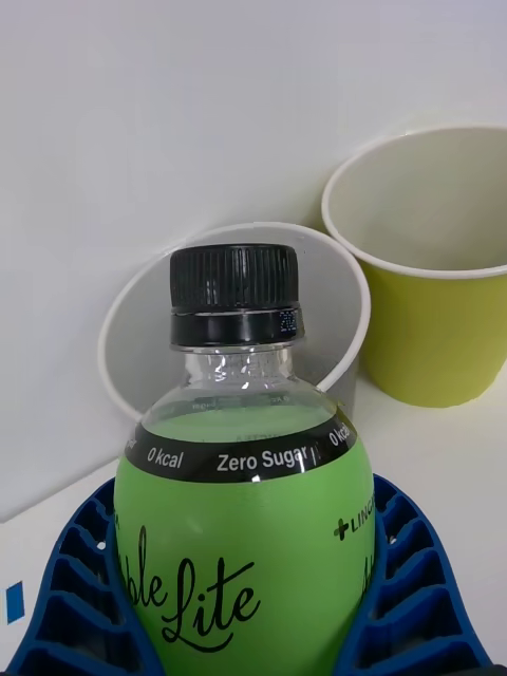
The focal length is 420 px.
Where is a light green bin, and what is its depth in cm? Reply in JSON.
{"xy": [433, 306], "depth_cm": 31.3}
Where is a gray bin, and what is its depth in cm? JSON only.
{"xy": [326, 284], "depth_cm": 35.7}
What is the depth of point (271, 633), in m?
0.080
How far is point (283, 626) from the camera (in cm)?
8.0
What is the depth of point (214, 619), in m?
0.080
